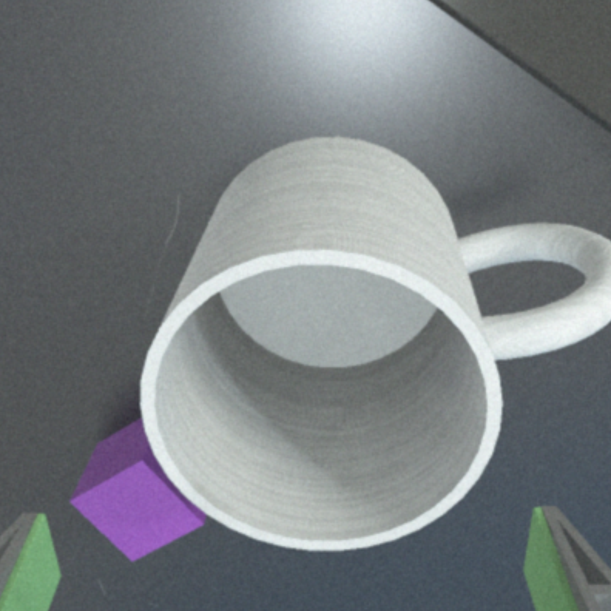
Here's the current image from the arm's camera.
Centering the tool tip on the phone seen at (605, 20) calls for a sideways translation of 0.078m right.
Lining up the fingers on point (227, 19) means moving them 0.020m left and 0.062m up.
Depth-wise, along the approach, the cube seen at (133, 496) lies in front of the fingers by 0.101m.
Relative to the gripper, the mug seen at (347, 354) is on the right.
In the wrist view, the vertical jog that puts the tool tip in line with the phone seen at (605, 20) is 0.063m up.
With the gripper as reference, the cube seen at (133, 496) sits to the left.
